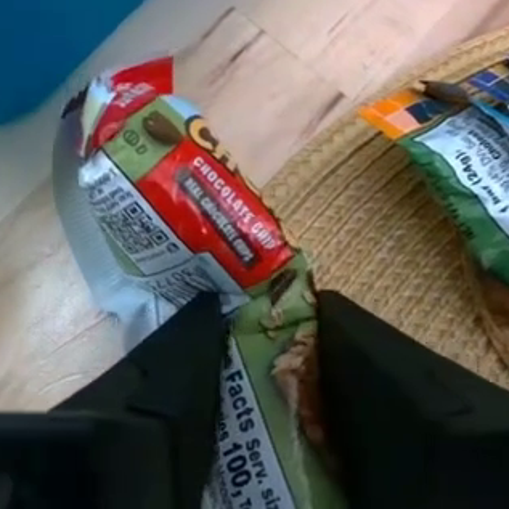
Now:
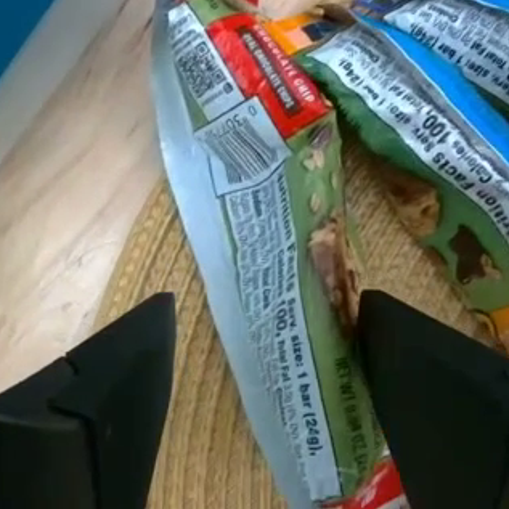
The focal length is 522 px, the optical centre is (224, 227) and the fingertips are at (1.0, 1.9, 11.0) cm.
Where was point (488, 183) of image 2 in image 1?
out of view
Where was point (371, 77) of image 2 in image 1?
[490, 177]
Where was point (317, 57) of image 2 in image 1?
[428, 143]
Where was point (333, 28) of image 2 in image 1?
[441, 110]
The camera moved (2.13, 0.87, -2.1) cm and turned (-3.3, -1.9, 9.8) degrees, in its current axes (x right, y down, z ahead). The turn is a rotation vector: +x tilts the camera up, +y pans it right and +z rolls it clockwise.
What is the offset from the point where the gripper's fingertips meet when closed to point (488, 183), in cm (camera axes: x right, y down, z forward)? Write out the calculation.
Match in image 1: out of view, so can't triangulate
Depth by eye ≈ 11.5 cm
Right of the camera = (x - centre x) · depth / focal length = (488 - 224) · 11.5 / 522 = 5.8 cm
Down from the camera = (y - centre y) · depth / focal length = (183 - 227) · 11.5 / 522 = -1.0 cm
Offset = (right, down, depth) - fingertips = (5.8, -1.0, 11.5) - (1.0, 1.9, 11.0) = (4.8, -2.9, 0.5) cm
Would the fingertips close on that exact spot? no
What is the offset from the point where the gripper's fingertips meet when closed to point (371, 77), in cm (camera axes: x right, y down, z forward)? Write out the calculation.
Match in image 1: (490, 177)
Lens distortion: small
With the camera's turn undone = (490, 177) rotated by (3.3, 1.9, -9.8) degrees = (499, 98)
Shift in x = 499 - 371 = 128 px
Pixels from centre = 499 - 224 = 275 px
Depth = (focal length · move right - pixels from centre · move ahead) / shift = (522 · 2.13 - 275 · (-2.1)) / 128 = (1111.86 - (-577.5)) / 128 = 1689.36 / 128 = 13.2 cm
Right of the camera = (x - centre x) · depth / focal length = (371 - 224) · 13.2 / 522 = 3.7 cm
Down from the camera = (y - centre y) · depth / focal length = (77 - 227) · 13.2 / 522 = -3.8 cm
Offset = (right, down, depth) - fingertips = (3.7, -3.8, 13.2) - (1.0, 1.9, 11.0) = (2.7, -5.7, 2.2) cm
Would the fingertips close on that exact spot? no
